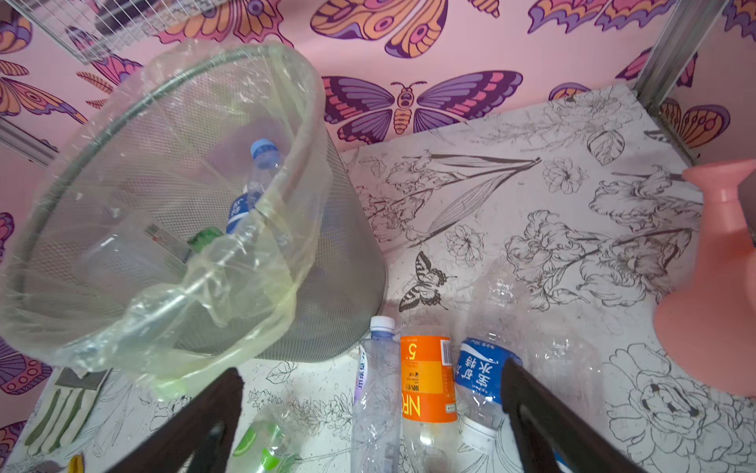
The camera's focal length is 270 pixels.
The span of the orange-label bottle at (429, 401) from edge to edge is 5 cm.
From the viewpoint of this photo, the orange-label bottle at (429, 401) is 27 cm away.
